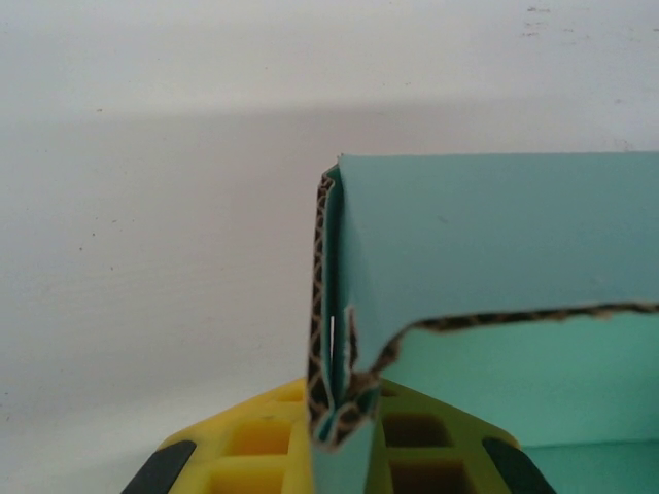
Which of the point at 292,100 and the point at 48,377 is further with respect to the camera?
the point at 292,100

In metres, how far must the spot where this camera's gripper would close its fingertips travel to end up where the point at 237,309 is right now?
0.109

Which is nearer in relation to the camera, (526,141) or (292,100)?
(292,100)

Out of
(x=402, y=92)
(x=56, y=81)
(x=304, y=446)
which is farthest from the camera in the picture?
(x=402, y=92)

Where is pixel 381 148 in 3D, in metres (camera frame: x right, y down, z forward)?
(0.033, -0.059, 0.242)

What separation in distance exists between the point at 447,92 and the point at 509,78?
5.6 centimetres

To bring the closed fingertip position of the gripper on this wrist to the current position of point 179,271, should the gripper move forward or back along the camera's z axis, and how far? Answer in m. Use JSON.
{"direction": "forward", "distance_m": 0.099}

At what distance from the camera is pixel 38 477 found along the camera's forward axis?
154 millimetres

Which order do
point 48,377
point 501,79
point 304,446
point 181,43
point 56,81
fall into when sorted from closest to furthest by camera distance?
1. point 304,446
2. point 48,377
3. point 56,81
4. point 181,43
5. point 501,79

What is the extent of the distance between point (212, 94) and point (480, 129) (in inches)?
6.73

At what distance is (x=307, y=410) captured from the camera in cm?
7.1

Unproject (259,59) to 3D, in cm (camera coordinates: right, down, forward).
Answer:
(-4.1, -11.6, 24.7)

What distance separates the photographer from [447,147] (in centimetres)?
25.4

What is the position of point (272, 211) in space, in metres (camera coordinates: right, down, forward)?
(-0.028, -0.019, 0.213)

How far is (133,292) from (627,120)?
354 millimetres

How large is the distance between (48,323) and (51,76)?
133 mm

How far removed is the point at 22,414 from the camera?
160 mm

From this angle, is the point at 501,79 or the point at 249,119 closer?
the point at 249,119

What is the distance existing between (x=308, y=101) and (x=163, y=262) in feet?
0.419

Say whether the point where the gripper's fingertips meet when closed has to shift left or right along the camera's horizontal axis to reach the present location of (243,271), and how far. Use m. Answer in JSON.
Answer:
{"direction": "left", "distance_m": 0.043}

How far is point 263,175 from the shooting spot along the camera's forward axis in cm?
22.0

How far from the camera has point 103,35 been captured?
230 mm

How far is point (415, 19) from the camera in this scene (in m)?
0.289

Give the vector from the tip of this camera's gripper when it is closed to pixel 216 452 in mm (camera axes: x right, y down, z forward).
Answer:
(-18, -4, -33)

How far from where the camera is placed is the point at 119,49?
22.8cm

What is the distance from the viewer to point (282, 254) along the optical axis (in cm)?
20.6

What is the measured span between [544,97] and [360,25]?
141 millimetres
